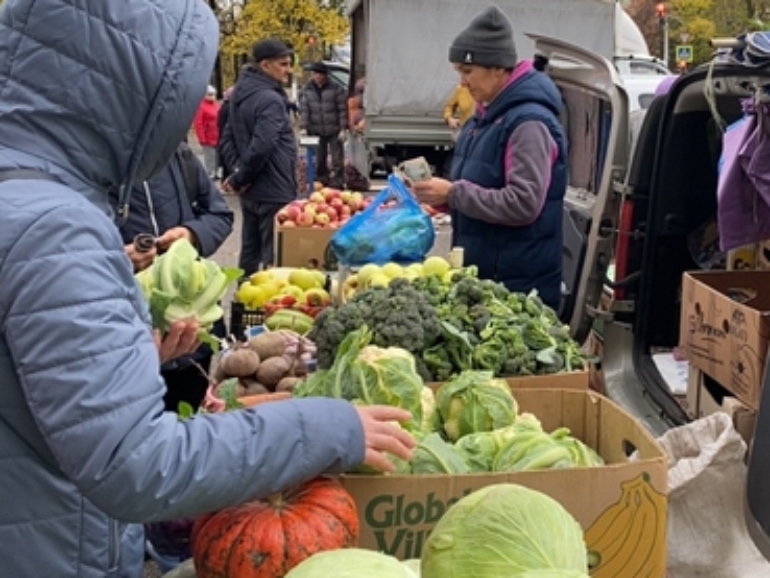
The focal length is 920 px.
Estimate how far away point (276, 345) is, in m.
3.309
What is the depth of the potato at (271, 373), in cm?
316.0
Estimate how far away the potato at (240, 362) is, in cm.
316.8
